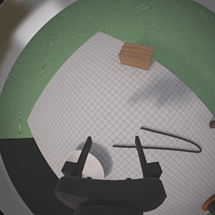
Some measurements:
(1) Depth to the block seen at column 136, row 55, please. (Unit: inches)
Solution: 8.3
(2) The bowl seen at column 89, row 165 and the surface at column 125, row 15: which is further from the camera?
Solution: surface at column 125, row 15
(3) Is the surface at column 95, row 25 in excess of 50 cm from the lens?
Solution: Yes
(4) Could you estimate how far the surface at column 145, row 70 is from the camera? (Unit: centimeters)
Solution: 24.3
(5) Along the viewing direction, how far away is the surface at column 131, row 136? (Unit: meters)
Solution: 0.229
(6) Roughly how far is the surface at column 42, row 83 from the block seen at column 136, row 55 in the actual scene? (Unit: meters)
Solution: 1.591
